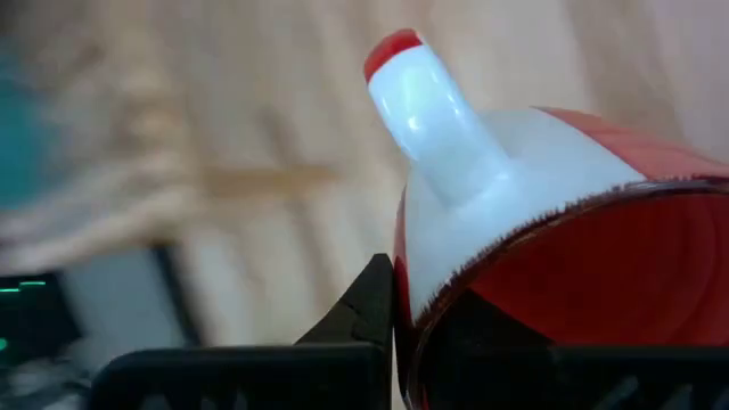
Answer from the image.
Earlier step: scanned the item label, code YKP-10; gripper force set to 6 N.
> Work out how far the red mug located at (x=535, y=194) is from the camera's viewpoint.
roughly 71 mm
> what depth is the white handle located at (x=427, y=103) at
roughly 75 mm
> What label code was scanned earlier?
The scanned label code was YKP-10.
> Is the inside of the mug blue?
No, it's red.
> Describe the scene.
A red and white mug with a dark, worn-looking rim is tilted close to the camera, with black gripper parts at the bottom of the view. Behind it is a blurry, light wood-like surface. On the left are indistinct objects, including a teal patch and a dark area with small green lights.
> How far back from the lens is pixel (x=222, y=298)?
roughly 475 mm
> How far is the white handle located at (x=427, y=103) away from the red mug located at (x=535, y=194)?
roughly 28 mm
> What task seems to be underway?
Gripping or moving a mug.
